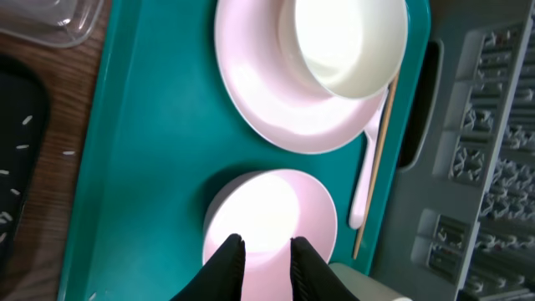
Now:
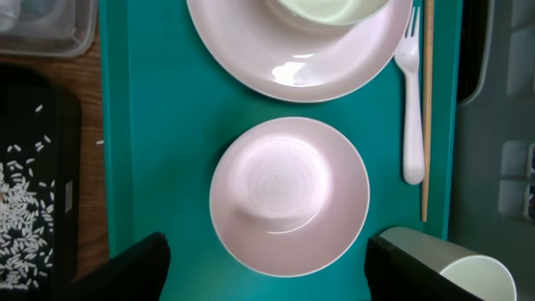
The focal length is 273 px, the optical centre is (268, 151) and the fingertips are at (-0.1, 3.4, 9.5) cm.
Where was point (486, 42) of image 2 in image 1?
[424, 130]
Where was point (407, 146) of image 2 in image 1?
[356, 198]
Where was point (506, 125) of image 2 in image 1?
[427, 196]
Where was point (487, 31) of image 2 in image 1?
[427, 122]
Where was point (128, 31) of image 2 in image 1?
[135, 36]
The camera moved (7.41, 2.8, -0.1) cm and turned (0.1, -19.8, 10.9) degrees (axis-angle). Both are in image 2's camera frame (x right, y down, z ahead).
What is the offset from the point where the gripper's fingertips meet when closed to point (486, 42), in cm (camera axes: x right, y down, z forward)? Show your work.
In image 1: (424, 130)
Lens distortion: small
With the camera's turn undone = (424, 130) rotated by (-0.1, 19.8, -10.9) degrees = (577, 74)
Parallax in x = 577 − 486 = 91 px
Pixels from centre = 577 − 268 = 309 px
Depth = (focal length × move right − pixels from centre × move ahead) ÷ parallax = (273 × 7.41 − 309 × (-0.1)) ÷ 91 = (2022.93 − (-30.9)) ÷ 91 = 2053.83 ÷ 91 = 22.6 cm
Right of the camera ≈ 18.4 cm
Down from the camera ≈ -9.1 cm
From the fingertips = (right, down, depth) − fingertips = (18.4, -9.1, 22.6) − (-0.1, 3.4, 9.5) = (18.5, -12.5, 13.1) cm
If I closed now, would that point be between the fingertips? no
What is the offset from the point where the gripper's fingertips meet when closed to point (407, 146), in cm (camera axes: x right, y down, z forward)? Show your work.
In image 1: (356, 198)
Lens distortion: small
With the camera's turn undone = (356, 198) rotated by (-0.1, 19.8, -10.9) degrees = (488, 177)
Parallax in x = 488 − 407 = 81 px
Pixels from centre = 488 − 268 = 220 px
Depth = (focal length × move right − pixels from centre × move ahead) ÷ parallax = (273 × 7.41 − 220 × (-0.1)) ÷ 81 = (2022.93 − (-22)) ÷ 81 = 2044.93 ÷ 81 = 25.2 cm
Right of the camera ≈ 13.0 cm
Down from the camera ≈ -0.4 cm
From the fingertips = (right, down, depth) − fingertips = (13.0, -0.4, 25.2) − (-0.1, 3.4, 9.5) = (13.1, -3.8, 15.7) cm
If I closed now, would that point be between the fingertips? no
